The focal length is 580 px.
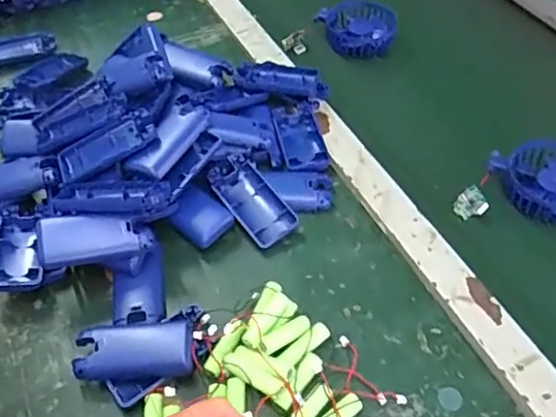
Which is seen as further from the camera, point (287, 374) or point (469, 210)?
point (469, 210)

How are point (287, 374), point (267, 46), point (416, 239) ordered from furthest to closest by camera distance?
point (267, 46) → point (416, 239) → point (287, 374)

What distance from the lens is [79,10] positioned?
80.8cm

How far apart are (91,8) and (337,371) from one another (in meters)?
0.628

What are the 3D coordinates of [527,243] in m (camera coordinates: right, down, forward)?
(0.240, 0.033, 0.574)

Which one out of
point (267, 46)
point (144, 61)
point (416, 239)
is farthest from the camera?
point (267, 46)

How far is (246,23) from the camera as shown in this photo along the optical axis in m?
0.782

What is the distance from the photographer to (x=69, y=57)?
0.718 meters

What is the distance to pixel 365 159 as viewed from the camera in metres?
0.607

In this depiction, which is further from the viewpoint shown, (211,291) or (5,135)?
(5,135)

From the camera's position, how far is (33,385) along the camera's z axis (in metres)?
0.459

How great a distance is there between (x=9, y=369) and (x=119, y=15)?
51.2 centimetres

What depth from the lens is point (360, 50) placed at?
2.425 feet

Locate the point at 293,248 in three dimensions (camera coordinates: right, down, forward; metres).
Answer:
(0.014, 0.037, 0.544)

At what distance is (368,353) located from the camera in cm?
47.3

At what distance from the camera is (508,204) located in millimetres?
580

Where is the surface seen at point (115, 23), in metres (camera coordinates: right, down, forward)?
(-0.221, -0.251, 0.782)

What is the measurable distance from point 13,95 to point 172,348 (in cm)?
40.0

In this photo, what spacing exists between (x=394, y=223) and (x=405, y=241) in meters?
0.022

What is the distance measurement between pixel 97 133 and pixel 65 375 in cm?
22.2

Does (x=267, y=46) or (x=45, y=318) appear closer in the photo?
(x=45, y=318)

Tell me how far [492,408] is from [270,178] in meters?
0.278

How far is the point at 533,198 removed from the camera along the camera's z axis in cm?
56.6
